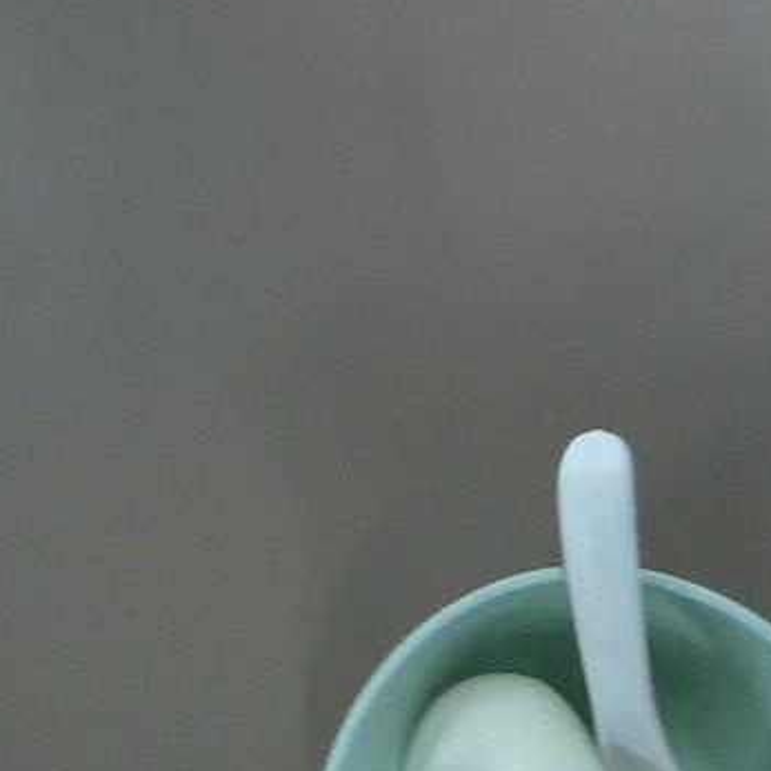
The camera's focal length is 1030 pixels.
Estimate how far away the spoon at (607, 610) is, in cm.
23.9
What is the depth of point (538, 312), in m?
0.31
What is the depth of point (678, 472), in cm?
28.8
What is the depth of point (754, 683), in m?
0.24
